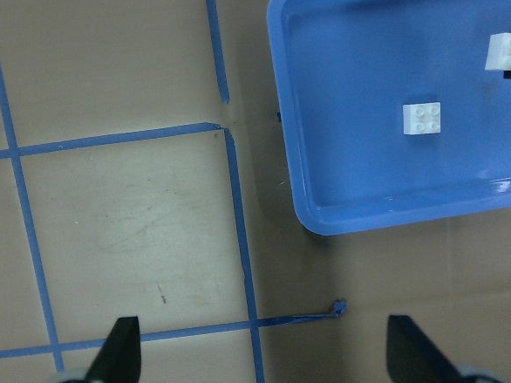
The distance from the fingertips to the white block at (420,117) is 0.347 m.
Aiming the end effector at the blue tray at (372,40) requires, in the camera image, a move up.
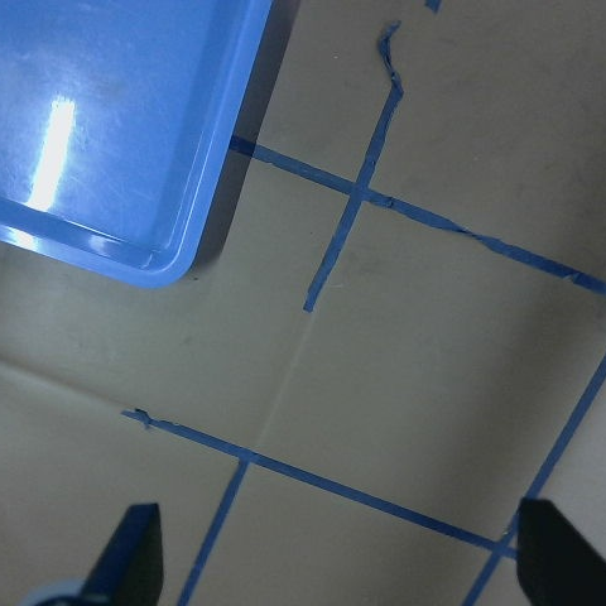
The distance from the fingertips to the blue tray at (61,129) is 0.385 m.
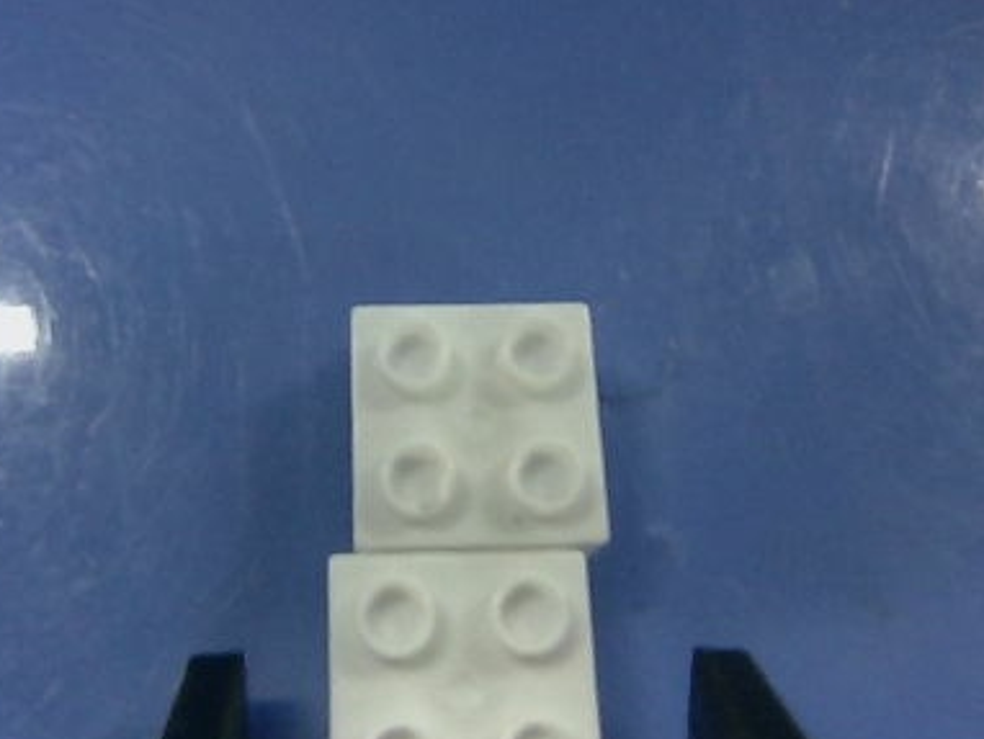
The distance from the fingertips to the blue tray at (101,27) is 0.122 m.
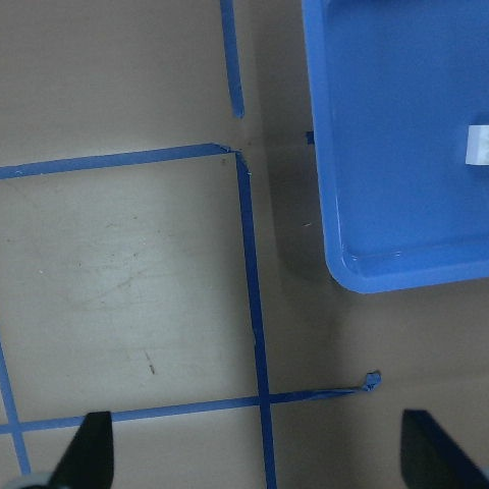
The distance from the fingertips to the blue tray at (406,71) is 0.332 m.
